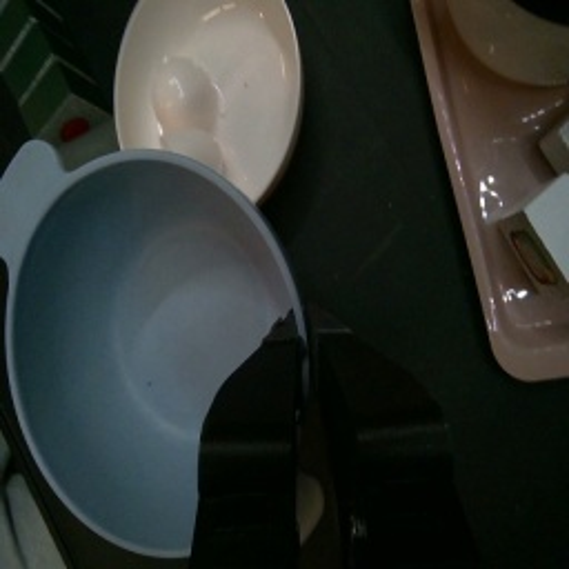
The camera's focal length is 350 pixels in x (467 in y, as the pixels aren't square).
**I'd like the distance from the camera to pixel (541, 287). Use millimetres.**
170mm

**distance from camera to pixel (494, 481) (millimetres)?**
181mm

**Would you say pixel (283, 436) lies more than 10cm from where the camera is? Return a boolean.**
False

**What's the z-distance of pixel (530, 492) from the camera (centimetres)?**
17.7cm

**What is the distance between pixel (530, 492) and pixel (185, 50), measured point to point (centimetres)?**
27.3cm

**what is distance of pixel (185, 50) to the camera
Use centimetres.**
22.1cm

